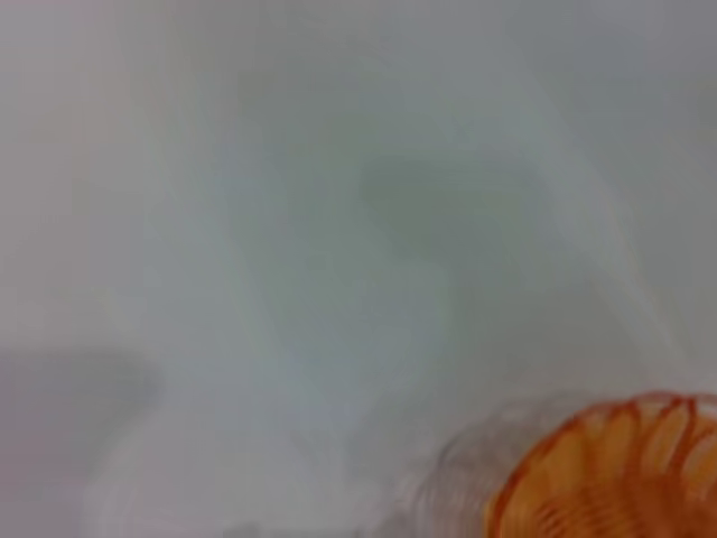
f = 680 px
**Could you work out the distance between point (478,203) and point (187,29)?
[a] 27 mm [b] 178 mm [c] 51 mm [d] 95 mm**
b

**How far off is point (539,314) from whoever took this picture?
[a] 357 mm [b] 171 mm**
a

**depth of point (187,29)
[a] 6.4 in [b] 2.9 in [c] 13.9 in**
c

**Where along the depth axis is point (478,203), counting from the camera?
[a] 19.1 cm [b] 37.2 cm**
b

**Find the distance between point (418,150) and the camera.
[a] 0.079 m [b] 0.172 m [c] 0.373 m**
c

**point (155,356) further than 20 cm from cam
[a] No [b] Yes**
b

